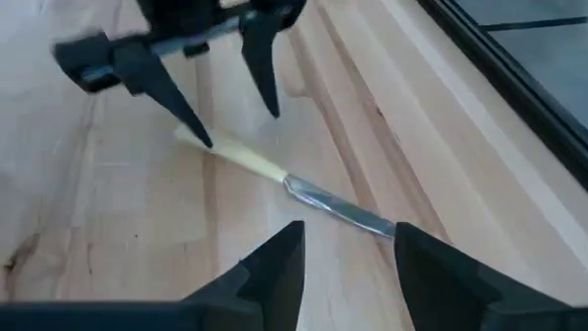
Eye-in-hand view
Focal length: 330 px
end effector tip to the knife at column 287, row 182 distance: 6 inches.
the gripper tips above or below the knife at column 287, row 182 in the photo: Below.
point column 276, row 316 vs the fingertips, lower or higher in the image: Lower.
